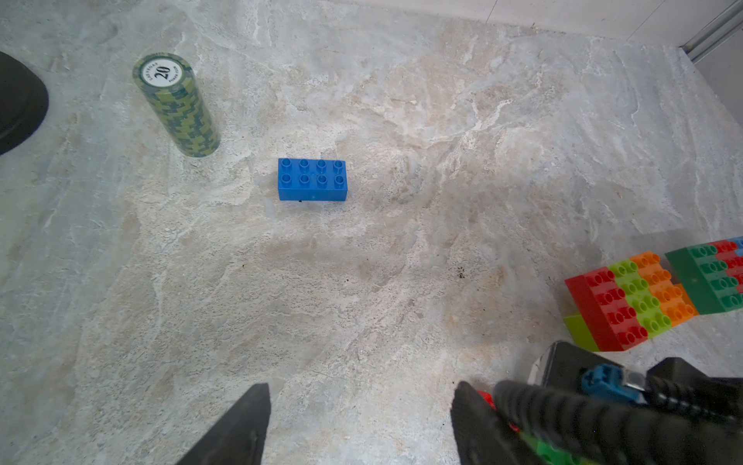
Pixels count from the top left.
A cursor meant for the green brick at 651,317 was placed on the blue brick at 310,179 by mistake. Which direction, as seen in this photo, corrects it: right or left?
Right
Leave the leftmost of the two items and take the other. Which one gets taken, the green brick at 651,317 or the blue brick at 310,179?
The green brick
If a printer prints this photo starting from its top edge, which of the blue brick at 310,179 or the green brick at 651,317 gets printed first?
The blue brick
